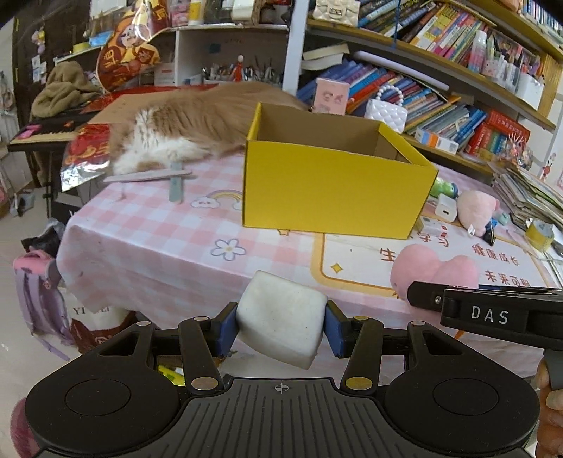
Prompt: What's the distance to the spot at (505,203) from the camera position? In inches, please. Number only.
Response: 23.0

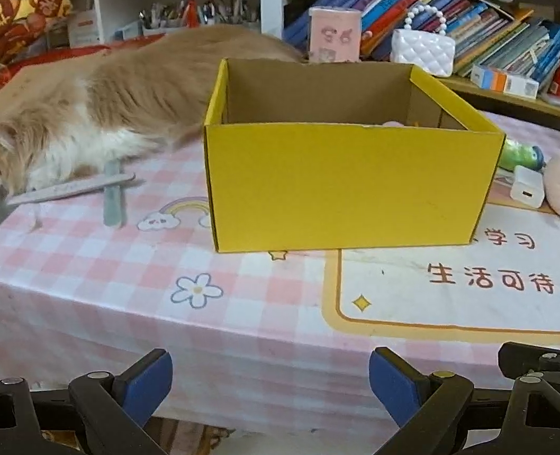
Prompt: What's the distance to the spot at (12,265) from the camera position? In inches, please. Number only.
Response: 12.5

